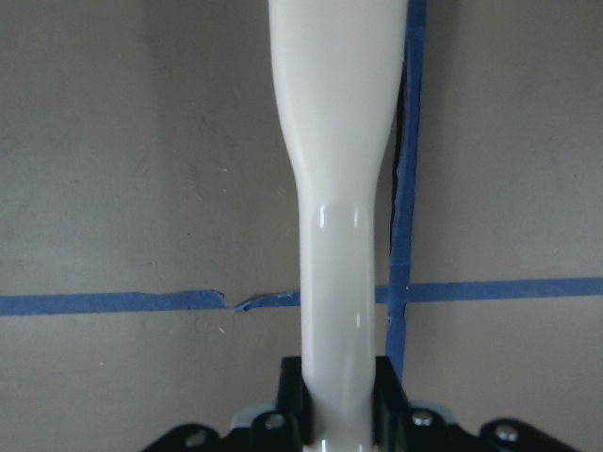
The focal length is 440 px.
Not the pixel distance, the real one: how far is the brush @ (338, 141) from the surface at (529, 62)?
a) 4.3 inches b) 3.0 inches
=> a
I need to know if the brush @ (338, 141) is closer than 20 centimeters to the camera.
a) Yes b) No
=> a
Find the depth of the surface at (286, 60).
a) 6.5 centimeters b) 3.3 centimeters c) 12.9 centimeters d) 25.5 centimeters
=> c
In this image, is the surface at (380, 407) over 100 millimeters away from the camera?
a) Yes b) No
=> a
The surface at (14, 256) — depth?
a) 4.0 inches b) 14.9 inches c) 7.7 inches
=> c
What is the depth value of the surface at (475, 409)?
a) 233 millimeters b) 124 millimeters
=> a
